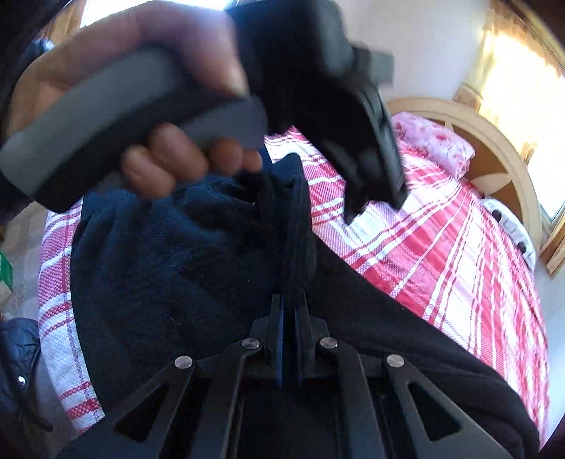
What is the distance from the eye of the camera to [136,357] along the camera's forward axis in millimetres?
82

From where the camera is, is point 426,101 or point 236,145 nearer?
point 236,145

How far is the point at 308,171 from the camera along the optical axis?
27.6cm

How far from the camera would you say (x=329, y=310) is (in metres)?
0.130

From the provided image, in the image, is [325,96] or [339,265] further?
[339,265]

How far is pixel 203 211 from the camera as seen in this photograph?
16.1cm

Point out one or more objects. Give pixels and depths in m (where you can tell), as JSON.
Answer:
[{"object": "pants", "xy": [197, 261], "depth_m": 0.134}, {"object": "pink pillow", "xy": [434, 140], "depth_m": 0.870}, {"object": "curved wooden headboard", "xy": [494, 140]}]

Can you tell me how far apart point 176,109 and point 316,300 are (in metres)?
0.126

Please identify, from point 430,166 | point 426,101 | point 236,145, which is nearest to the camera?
point 236,145

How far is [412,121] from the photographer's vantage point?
952 millimetres

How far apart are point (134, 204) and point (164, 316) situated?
0.330 feet

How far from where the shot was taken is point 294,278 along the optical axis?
126 mm

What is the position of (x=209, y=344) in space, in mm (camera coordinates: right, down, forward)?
(-41, 55, 104)

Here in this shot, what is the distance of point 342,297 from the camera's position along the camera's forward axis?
0.457 ft

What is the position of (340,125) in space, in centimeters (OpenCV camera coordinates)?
(2.4, -5.0, 8.1)

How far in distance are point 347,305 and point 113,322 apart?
147 mm

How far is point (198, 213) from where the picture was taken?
160 mm

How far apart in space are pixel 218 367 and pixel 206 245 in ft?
0.313
